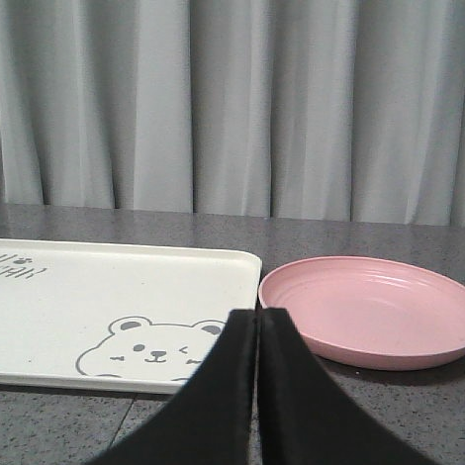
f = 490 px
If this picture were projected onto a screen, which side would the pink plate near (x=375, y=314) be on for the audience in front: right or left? right
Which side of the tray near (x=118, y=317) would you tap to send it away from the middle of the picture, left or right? right
